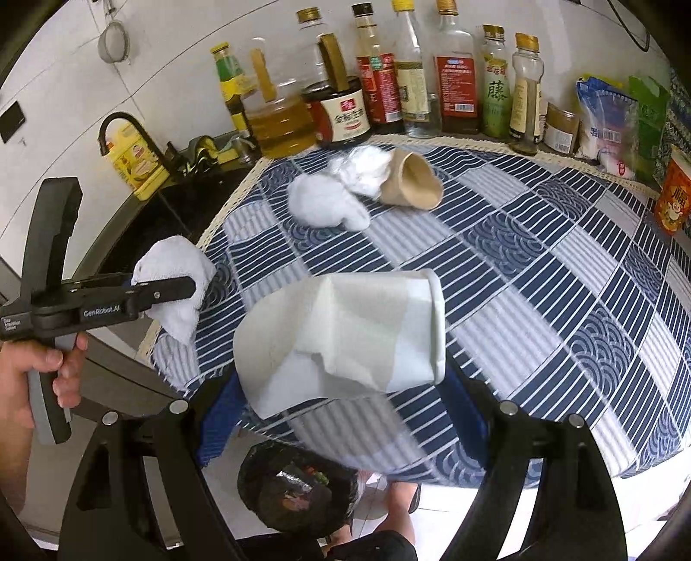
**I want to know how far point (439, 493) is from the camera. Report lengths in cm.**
Maybe 70.3 cm.

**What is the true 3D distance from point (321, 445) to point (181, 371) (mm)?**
It comes to 169 mm.

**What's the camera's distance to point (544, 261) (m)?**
Depth: 0.206 m.

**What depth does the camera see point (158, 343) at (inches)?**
Roughly 10.0 in.

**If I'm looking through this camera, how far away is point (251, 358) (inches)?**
Roughly 3.7 in from the viewpoint.

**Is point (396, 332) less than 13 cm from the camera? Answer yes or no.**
yes

